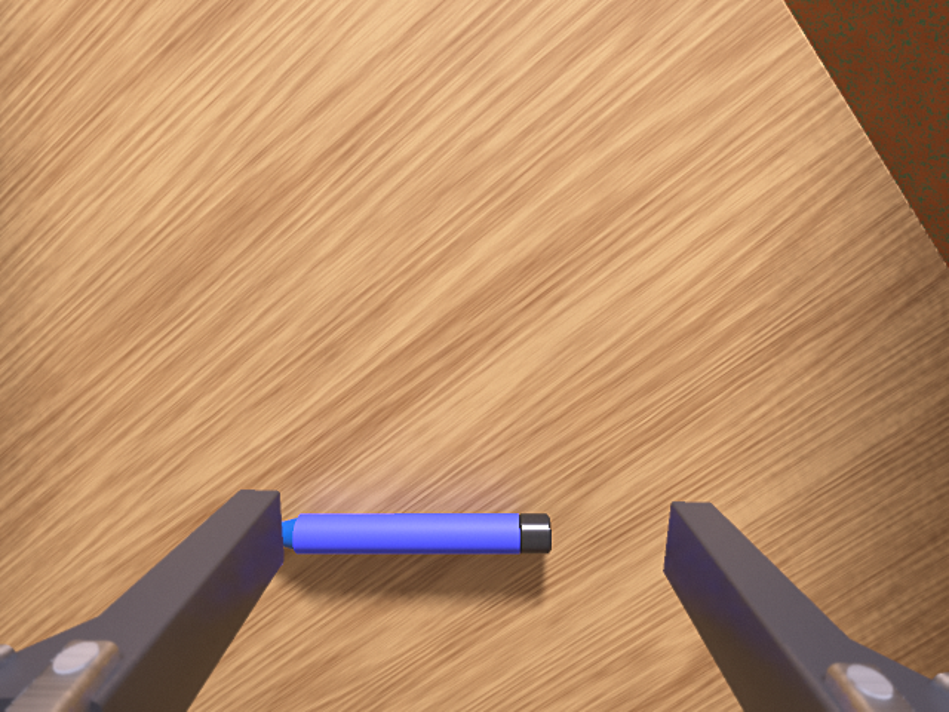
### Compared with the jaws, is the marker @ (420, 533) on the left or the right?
left

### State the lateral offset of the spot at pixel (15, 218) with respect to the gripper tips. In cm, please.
left by 19.1 cm

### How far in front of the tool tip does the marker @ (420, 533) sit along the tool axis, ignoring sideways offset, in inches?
3.2 in

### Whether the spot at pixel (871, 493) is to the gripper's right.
yes

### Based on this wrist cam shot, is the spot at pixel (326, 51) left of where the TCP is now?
yes

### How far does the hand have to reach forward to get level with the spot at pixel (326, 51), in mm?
101 mm

